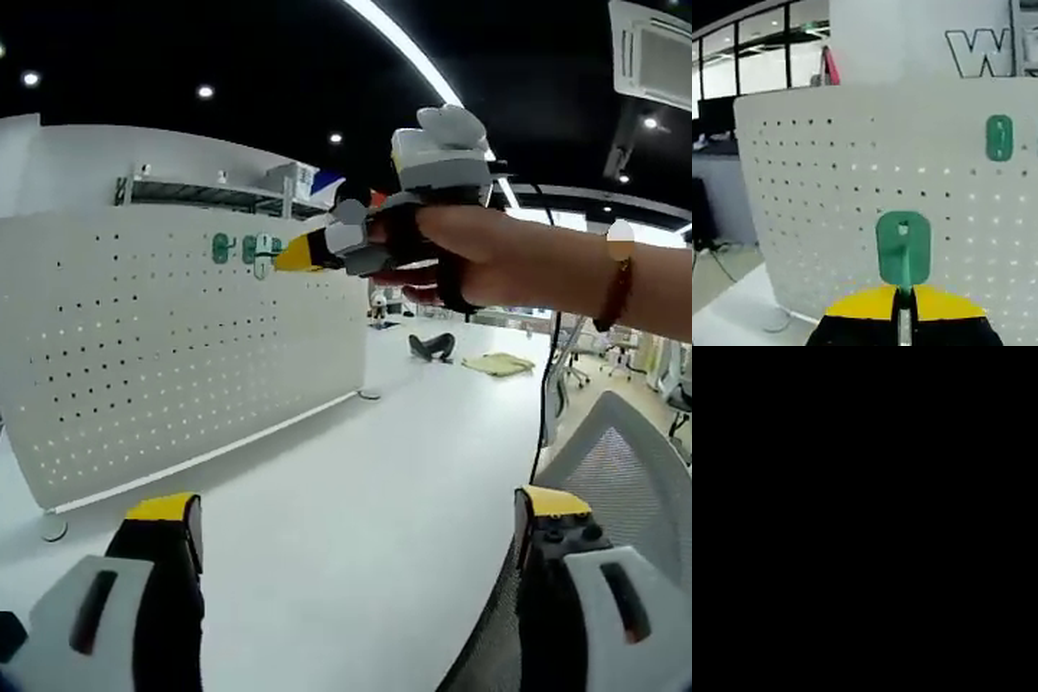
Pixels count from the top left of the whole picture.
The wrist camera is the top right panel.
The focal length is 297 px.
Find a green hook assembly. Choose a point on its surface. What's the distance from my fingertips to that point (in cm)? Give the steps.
Where the fingertips would meet: pixel (929, 270), depth ≈ 12.8 cm
Green hook assembly: pixel (901, 248), depth ≈ 13.0 cm
Ahead = object depth − fingertip depth = 13.0 − 12.8 = 0.2 cm
Right of the fingertips ≈ -1.3 cm
Down from the fingertips ≈ -1.0 cm
Distance = √(ahead² + right² + down²) = √(0.2² + (-1.3)² + (-1.0)²) = 1.7 cm
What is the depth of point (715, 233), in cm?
207.0
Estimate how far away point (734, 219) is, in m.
1.973
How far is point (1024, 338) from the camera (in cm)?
31.0
